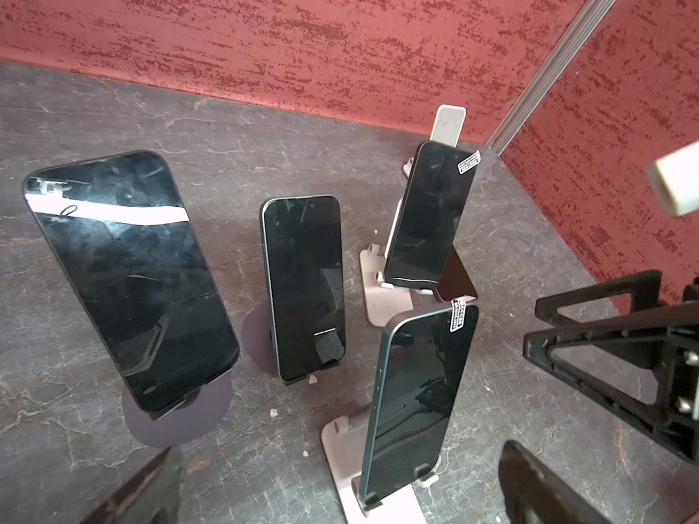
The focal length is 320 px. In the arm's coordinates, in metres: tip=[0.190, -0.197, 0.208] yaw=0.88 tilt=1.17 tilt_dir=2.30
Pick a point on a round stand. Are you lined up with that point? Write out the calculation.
Round stand: at (177, 420)
Where the gripper would land if lowered vertically: (255, 514)
Offset right in the picture ≈ -0.073 m
Offset up in the picture ≈ 0.059 m
Picture right, in the arm's axes = (cos(yaw), sin(yaw)) = (cos(0.88), sin(0.88)) = (0.637, 0.771)
Picture up, in the arm's axes = (-sin(yaw), cos(yaw)) = (-0.771, 0.637)
Move = offset right × picture right + offset up × picture up = -0.073 × (0.637, 0.771) + 0.059 × (-0.771, 0.637) = (-0.092, -0.019) m
New position = tip + move = (0.190, -0.197) + (-0.092, -0.019) = (0.098, -0.216) m
Distance to move = √((-0.092)² + (-0.019)²) = 0.094 m
Lined up (within 0.02 m)? 0.094 ≥ 0.02, so no
